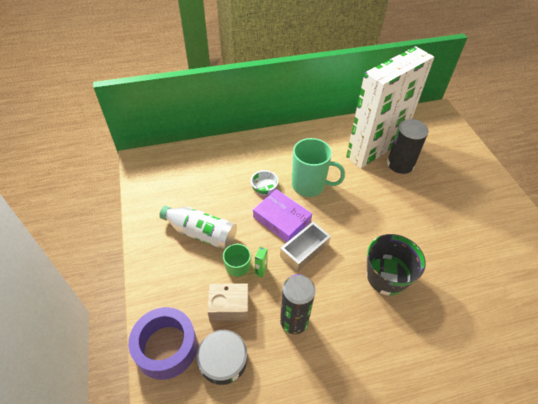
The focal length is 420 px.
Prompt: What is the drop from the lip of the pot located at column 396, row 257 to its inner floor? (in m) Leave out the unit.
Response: 0.07

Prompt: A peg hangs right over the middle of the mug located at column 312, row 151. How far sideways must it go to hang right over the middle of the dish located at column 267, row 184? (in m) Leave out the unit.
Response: 0.10

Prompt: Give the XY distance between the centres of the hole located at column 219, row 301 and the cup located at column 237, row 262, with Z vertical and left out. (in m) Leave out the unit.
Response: 0.10

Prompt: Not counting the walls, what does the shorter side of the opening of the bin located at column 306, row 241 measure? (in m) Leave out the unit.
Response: 0.04

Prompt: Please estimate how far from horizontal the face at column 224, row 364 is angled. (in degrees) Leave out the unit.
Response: 0

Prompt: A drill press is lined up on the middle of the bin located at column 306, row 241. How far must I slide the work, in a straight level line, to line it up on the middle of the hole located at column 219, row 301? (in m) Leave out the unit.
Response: 0.21

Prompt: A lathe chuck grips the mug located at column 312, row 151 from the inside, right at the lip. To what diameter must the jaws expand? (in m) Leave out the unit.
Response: 0.08

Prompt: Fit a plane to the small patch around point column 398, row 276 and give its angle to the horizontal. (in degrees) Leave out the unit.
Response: 0

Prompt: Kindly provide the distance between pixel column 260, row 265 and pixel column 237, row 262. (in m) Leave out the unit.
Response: 0.07

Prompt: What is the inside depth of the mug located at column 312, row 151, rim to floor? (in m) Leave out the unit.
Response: 0.10

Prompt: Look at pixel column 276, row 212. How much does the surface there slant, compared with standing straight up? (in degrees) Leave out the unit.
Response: 90

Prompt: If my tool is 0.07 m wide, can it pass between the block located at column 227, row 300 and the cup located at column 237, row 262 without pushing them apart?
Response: no

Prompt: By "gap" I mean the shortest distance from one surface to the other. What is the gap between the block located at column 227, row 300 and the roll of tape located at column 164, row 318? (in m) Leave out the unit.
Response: 0.03

